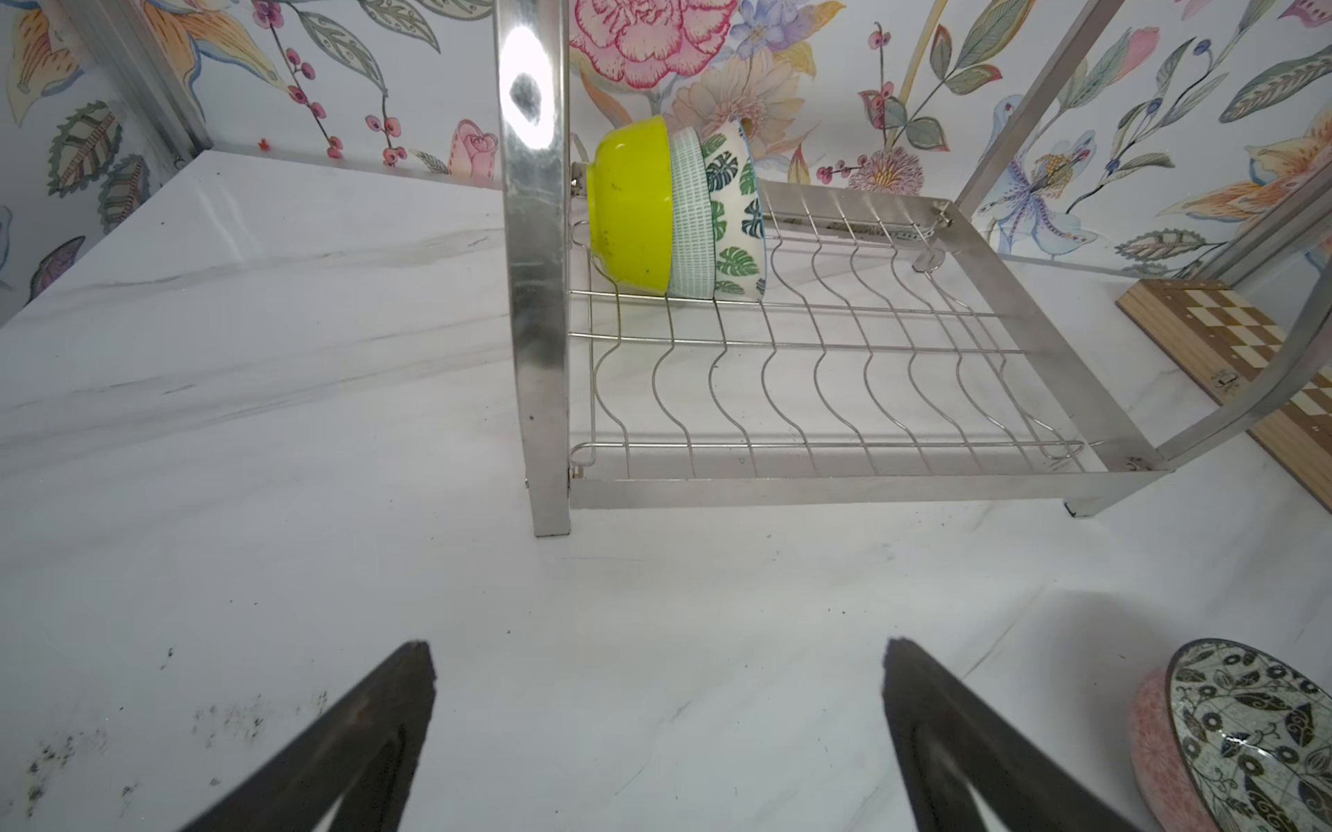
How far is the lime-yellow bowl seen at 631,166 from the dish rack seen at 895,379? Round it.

0.27 m.

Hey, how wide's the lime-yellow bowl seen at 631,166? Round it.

0.06 m.

